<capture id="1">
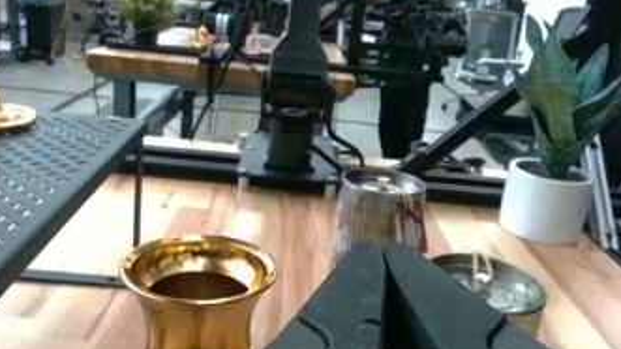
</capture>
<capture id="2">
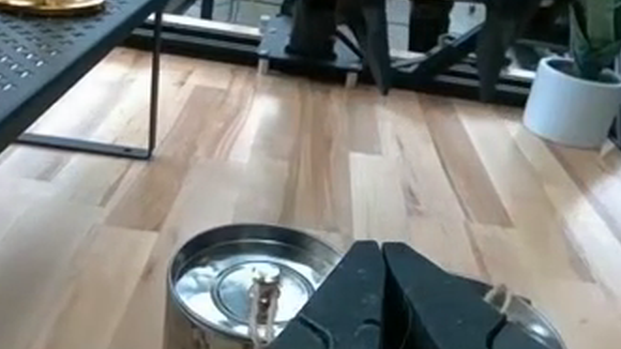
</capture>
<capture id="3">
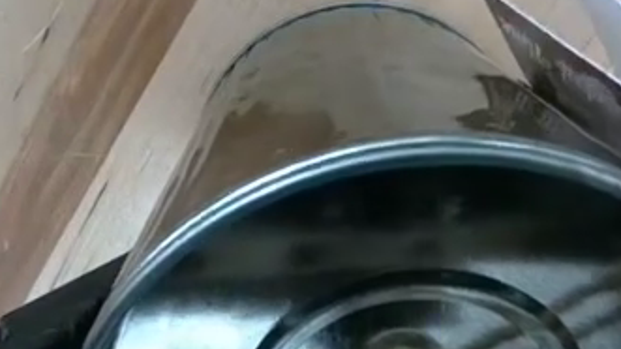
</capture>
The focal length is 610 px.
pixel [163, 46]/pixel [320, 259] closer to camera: pixel [320, 259]
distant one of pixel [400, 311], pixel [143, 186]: pixel [143, 186]
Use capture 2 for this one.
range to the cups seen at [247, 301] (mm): 228
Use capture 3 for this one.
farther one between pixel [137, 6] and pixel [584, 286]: pixel [137, 6]
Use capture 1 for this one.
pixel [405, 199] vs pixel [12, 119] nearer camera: pixel [12, 119]
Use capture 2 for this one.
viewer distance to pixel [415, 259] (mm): 96
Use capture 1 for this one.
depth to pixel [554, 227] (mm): 690
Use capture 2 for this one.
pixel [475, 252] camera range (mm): 438
